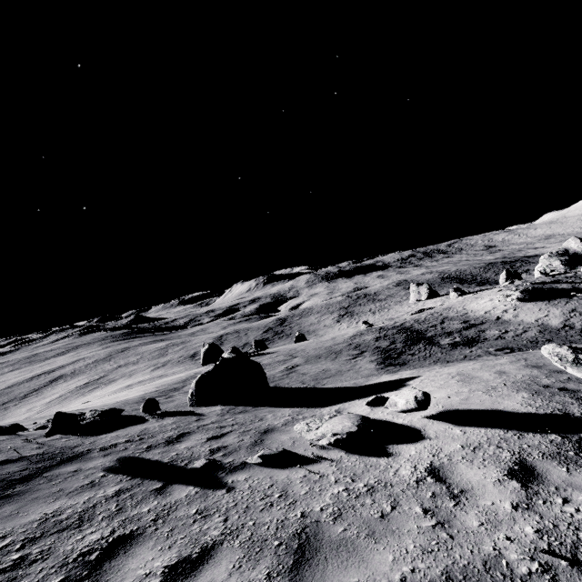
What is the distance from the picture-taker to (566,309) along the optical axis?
2330 centimetres

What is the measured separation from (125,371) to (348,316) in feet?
178

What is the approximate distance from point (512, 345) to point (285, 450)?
17308mm

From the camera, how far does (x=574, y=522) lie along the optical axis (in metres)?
2.90

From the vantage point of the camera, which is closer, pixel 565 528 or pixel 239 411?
pixel 565 528

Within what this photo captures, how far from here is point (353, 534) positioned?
10.3 feet

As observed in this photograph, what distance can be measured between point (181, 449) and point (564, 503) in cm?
626

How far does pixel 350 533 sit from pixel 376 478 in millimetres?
1306

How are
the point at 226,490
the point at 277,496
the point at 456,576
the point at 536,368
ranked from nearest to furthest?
1. the point at 456,576
2. the point at 277,496
3. the point at 226,490
4. the point at 536,368

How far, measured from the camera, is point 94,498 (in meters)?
4.42

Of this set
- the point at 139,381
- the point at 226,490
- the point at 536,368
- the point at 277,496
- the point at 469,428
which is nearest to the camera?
the point at 277,496

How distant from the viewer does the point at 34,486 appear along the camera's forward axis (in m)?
4.98

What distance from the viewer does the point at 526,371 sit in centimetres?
845

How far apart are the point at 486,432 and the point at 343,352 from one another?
1601 centimetres

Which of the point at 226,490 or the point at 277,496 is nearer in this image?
the point at 277,496

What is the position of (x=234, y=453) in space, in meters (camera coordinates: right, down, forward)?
(-1.14, 3.26, 5.84)

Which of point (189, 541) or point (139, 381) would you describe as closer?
point (189, 541)

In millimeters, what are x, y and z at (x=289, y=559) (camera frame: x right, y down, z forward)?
(-13, 2639, 2857)

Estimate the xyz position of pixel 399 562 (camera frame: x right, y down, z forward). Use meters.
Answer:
(1.01, 2.52, 2.71)

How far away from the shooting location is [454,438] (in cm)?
504

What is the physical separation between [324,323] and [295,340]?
29038 mm

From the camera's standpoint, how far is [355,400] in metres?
8.84

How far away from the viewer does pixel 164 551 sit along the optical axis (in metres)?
3.13
